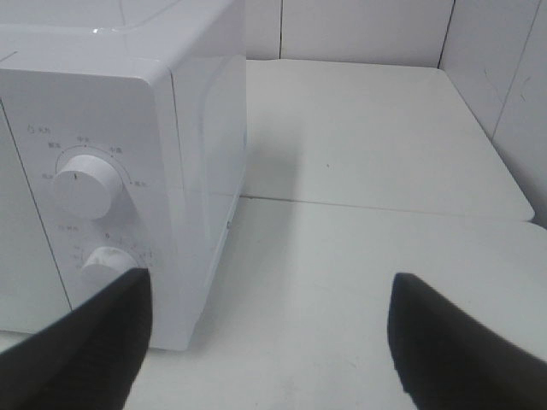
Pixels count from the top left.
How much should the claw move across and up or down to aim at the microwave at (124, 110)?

left: 82 millimeters, up: 27 millimeters

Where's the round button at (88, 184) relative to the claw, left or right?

left

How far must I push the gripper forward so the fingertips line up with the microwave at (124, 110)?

145 millimeters

